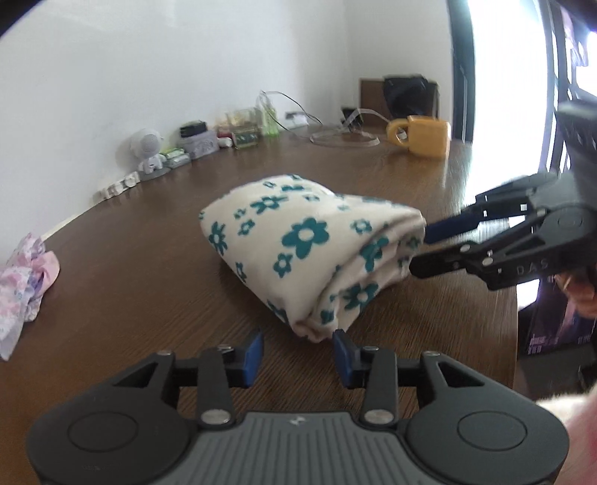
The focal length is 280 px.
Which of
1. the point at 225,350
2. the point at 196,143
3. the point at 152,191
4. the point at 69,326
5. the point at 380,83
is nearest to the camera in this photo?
the point at 225,350

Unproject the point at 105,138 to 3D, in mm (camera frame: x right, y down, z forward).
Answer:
(-488, -330, 516)

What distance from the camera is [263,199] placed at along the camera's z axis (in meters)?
0.221

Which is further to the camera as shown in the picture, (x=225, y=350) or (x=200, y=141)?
(x=200, y=141)

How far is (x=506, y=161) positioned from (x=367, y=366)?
709 mm

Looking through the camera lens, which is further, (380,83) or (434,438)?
(380,83)

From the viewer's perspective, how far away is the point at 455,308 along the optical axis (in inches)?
7.77

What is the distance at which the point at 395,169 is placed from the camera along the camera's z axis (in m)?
0.455

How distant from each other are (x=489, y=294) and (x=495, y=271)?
96 millimetres

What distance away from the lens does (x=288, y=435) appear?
0.053 m

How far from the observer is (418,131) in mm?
496

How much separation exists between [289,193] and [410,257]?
112 mm

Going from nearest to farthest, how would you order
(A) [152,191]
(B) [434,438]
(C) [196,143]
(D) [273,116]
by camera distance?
1. (B) [434,438]
2. (A) [152,191]
3. (C) [196,143]
4. (D) [273,116]

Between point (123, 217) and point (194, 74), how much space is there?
534 millimetres

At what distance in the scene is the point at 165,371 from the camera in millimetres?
75

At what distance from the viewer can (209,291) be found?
24.6 cm

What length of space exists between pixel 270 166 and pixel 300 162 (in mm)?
59

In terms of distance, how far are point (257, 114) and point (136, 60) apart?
41.8 centimetres

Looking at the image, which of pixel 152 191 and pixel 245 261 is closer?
pixel 245 261

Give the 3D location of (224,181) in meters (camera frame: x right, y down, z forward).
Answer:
(-0.139, -0.164, 0.488)

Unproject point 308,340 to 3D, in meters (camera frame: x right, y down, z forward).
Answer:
(0.006, 0.050, 0.193)

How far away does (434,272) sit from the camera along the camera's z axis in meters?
0.175

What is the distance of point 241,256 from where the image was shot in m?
0.199
